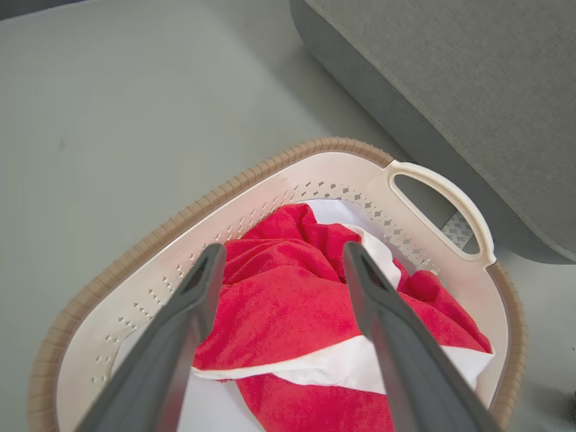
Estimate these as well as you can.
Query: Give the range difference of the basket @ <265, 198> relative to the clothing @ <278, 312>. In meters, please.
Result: 0.069 m
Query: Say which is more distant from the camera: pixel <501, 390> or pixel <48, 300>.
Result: Pixel <48, 300>
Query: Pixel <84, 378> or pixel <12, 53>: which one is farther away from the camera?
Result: Pixel <12, 53>
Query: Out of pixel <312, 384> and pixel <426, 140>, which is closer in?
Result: Pixel <312, 384>
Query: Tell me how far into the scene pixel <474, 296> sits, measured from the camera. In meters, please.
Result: 0.245 m
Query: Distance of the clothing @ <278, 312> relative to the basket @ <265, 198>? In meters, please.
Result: 0.106 m
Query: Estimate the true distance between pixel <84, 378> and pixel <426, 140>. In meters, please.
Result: 0.409 m
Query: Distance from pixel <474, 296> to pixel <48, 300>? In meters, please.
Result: 0.396 m
